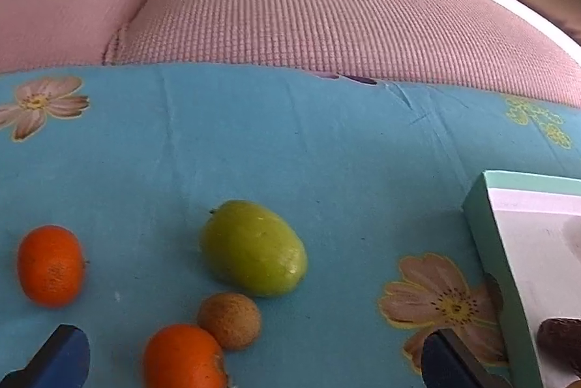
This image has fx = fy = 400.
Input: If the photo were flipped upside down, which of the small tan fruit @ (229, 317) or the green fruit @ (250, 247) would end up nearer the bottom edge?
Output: the green fruit
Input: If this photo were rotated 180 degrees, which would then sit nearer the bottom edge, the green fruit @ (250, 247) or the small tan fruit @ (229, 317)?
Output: the green fruit
